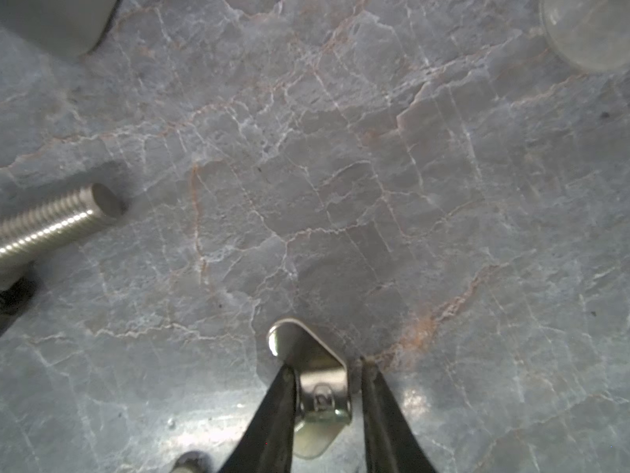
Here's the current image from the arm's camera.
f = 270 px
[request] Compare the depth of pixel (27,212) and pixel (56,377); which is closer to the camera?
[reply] pixel (27,212)
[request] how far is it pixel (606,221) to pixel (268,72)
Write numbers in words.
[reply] fourteen centimetres
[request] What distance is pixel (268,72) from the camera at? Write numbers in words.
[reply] ten centimetres
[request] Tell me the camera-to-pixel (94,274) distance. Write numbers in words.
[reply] eleven centimetres
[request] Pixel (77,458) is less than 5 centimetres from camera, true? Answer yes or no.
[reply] no
